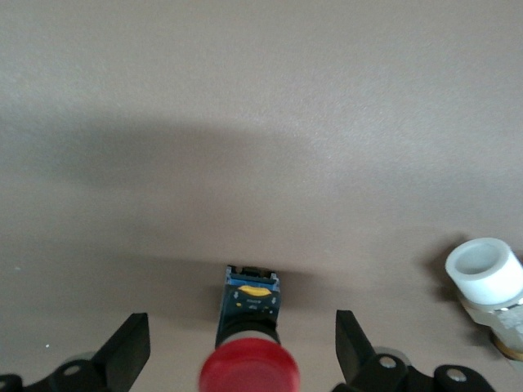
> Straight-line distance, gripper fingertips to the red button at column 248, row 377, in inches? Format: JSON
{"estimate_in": 2.0}
